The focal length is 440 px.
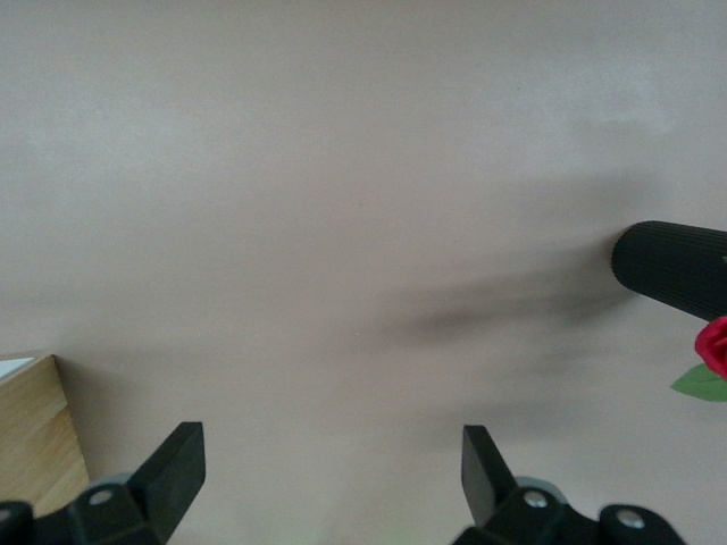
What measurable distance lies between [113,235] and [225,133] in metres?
0.191

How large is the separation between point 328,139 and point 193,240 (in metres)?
0.209

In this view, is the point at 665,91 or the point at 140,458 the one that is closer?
the point at 665,91

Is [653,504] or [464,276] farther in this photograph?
[653,504]

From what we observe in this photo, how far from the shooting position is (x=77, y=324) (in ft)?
1.857

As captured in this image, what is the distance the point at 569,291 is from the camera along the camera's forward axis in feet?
1.918

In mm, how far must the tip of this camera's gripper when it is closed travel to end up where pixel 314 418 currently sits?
473

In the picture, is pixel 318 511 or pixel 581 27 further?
pixel 318 511

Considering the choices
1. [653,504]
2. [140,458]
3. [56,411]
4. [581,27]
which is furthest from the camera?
[653,504]

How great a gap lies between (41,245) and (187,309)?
0.193 meters

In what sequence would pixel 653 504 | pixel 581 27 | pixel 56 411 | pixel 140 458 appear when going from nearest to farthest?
1. pixel 581 27
2. pixel 56 411
3. pixel 140 458
4. pixel 653 504

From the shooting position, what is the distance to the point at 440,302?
0.581 meters

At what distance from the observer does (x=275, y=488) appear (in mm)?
635

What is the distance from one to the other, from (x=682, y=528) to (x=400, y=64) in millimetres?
804

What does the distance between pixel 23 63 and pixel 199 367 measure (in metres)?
0.410

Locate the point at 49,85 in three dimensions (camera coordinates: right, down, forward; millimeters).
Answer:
(-364, -217, 500)

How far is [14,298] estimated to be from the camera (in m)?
0.554

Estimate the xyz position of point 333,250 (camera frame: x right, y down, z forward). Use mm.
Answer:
(-42, -31, 558)

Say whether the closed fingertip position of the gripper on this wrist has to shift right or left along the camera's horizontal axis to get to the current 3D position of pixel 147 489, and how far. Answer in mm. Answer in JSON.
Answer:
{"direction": "left", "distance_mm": 46}

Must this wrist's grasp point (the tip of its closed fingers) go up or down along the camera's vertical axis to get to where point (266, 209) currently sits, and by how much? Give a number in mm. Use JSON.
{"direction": "up", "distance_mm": 140}

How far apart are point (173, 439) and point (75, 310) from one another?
0.515m

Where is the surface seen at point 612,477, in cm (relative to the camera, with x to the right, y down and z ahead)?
(37.1, 30.6, 65.5)

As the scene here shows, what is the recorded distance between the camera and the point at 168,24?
491 mm

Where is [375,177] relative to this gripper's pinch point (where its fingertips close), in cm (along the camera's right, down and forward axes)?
(2.2, -17.9, 37.6)

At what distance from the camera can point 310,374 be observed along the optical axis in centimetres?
59.6

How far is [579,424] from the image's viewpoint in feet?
2.071

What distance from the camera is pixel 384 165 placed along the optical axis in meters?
0.537
